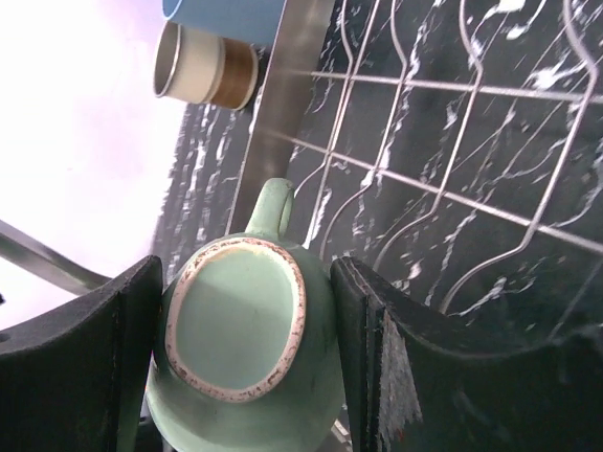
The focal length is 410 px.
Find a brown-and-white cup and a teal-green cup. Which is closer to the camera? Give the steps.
Brown-and-white cup: pixel (203, 67), depth ≈ 36.6 cm
Teal-green cup: pixel (245, 383), depth ≈ 10.8 cm
Compare the depths: 10.8 < 36.6
Closer: teal-green cup
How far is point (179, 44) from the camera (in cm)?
35.0
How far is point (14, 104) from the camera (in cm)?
51.6
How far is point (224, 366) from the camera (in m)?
0.110
